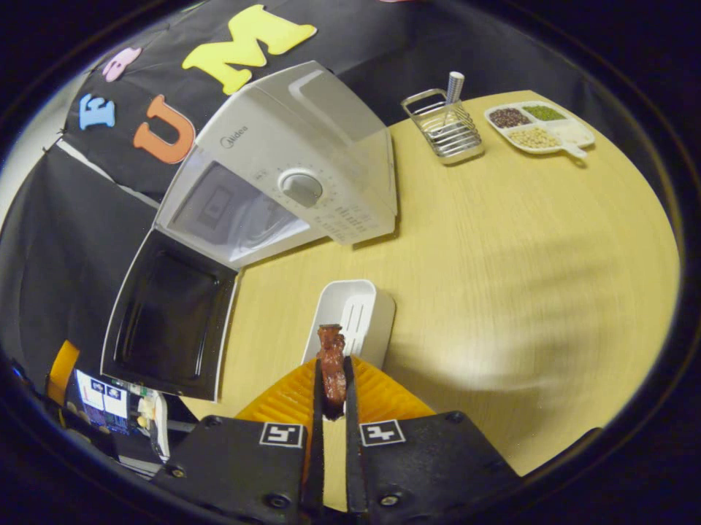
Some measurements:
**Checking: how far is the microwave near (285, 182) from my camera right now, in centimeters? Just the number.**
20.2

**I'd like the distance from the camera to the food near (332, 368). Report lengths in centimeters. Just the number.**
11.6

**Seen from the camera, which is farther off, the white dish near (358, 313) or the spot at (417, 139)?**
spot at (417, 139)

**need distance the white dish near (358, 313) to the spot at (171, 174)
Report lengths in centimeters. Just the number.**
100.6

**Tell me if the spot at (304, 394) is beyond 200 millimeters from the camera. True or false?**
False.

